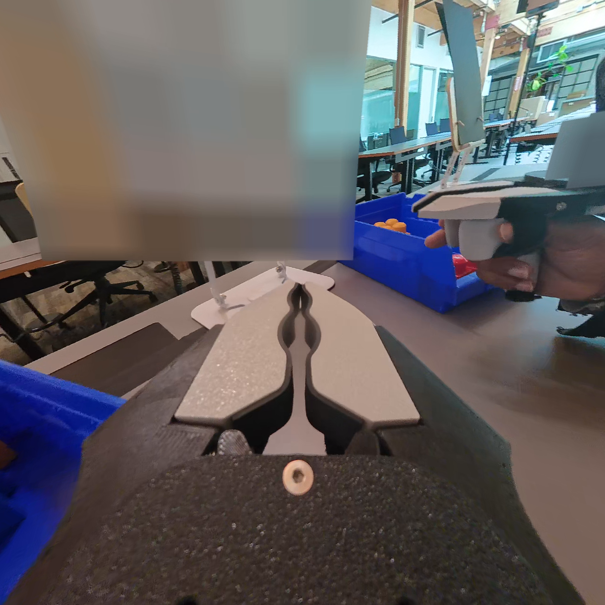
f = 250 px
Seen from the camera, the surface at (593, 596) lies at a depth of 5.2 inches.
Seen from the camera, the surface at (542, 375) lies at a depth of 9.7 inches.
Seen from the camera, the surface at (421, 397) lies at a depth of 2.7 inches.
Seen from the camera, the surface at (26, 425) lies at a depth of 10.2 inches.
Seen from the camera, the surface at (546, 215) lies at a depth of 7.5 inches.
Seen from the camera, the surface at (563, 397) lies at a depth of 8.9 inches.
